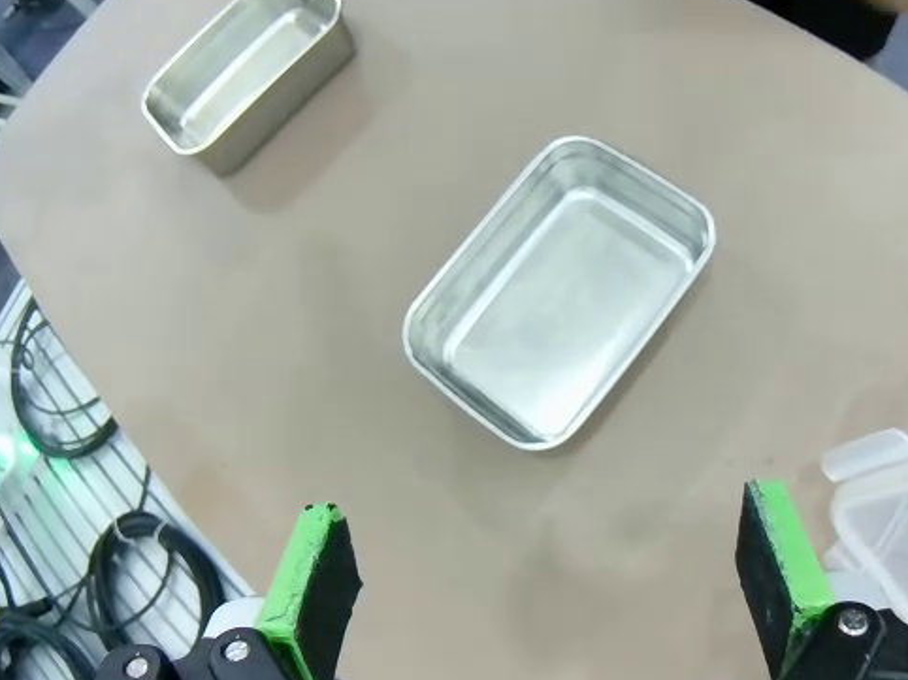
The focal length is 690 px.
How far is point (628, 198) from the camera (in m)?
0.465
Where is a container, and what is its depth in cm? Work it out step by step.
Location: (547, 302)
Edges: (481, 224), (637, 352)
Size in the image = √((637 - 481)² + (352 - 224)²) = 202 px
Physical size ≈ 13.0 cm
Depth = focal length · physical size / size in the image = 690 · 13.0 / 202 = 44.4 cm
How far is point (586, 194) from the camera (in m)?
0.477
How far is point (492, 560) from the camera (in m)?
0.424
